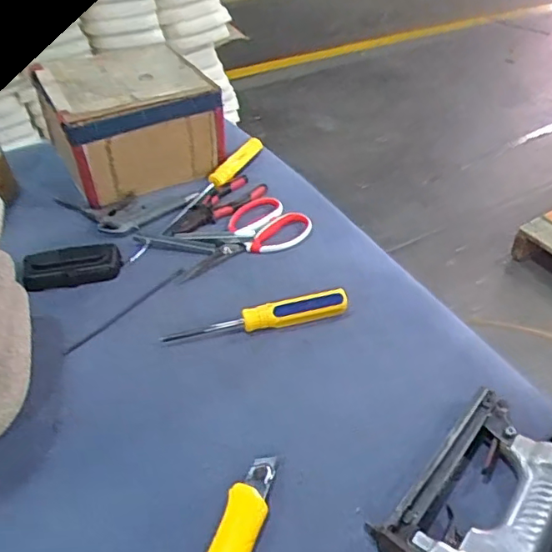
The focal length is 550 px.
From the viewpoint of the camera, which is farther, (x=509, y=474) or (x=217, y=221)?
(x=217, y=221)

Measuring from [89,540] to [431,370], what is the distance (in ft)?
1.129

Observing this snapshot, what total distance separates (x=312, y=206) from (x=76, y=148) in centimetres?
31.8

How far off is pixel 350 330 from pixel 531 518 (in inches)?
9.74

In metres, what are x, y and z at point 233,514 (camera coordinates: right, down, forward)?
(-0.033, 0.185, 0.428)

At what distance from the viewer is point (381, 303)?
0.631m

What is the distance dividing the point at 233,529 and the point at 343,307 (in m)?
0.255

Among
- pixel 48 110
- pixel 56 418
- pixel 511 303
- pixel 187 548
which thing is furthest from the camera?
pixel 511 303

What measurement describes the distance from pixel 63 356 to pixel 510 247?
1620 mm

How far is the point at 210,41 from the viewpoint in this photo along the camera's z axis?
6.288 ft

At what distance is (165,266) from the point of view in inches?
26.40

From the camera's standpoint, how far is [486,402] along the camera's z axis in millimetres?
495

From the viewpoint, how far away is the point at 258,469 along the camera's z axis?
1.515 ft

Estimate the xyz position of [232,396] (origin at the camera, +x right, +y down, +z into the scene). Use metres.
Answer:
(-0.041, 0.114, 0.524)

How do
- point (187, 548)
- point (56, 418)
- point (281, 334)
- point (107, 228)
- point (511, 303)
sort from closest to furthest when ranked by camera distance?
point (187, 548) < point (56, 418) < point (281, 334) < point (107, 228) < point (511, 303)

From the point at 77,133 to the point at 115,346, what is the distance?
299 millimetres

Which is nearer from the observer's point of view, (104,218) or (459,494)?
(459,494)

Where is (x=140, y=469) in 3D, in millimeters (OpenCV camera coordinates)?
(-115, 165, 471)

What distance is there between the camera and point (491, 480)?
0.458 metres

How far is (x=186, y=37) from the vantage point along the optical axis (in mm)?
1802

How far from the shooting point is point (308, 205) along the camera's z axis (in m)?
0.763

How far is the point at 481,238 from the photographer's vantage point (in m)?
1.896
